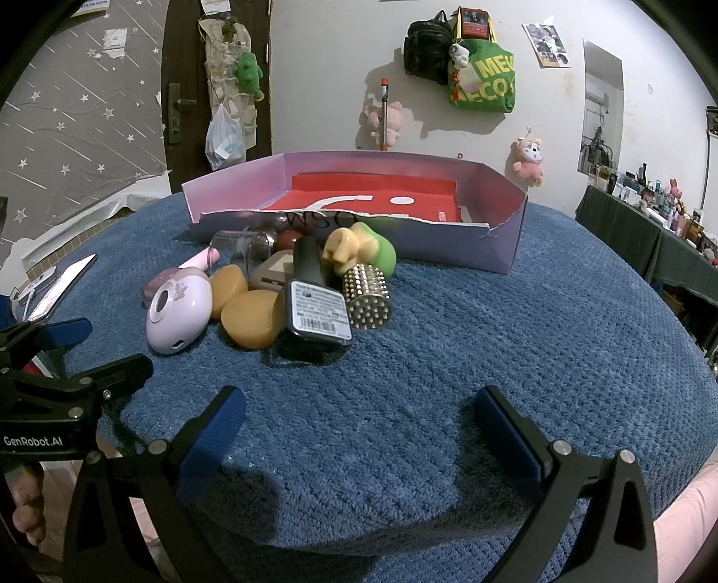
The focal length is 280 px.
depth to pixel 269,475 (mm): 85
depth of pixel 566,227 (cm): 34.9
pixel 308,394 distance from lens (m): 0.116
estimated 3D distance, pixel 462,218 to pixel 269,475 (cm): 31.6
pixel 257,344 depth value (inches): 5.2
